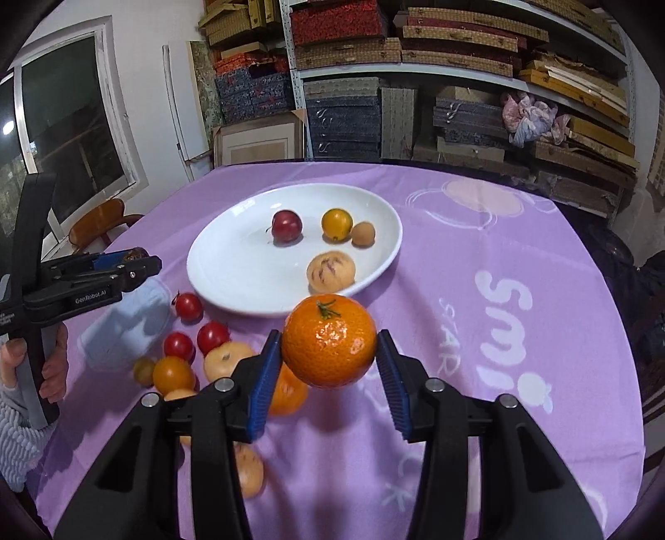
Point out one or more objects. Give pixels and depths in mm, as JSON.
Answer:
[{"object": "plate", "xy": [233, 274], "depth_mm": 285}, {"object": "orange mandarin", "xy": [329, 341], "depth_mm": 102}]

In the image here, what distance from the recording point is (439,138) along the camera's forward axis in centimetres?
102.3

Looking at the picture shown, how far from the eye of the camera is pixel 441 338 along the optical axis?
0.186 meters

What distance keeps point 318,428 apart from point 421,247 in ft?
0.742

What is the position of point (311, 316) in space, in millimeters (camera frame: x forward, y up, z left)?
(109, -19, 7)

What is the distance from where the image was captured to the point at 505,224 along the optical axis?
12.62 inches

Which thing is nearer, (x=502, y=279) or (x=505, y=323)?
(x=505, y=323)

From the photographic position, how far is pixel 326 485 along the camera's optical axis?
125 mm

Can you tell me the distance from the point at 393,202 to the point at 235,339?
0.311m

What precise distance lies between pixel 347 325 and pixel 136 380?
222 mm

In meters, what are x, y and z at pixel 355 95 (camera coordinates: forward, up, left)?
(1.052, 0.892, -0.134)

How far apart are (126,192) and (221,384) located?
1522 millimetres

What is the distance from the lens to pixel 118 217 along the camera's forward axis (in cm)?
79.8

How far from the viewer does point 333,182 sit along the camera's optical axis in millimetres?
450

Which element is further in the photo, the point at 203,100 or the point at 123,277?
the point at 203,100

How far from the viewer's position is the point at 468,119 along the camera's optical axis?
90.5 centimetres

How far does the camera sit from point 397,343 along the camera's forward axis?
0.203m

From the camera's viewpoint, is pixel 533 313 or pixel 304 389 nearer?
pixel 304 389
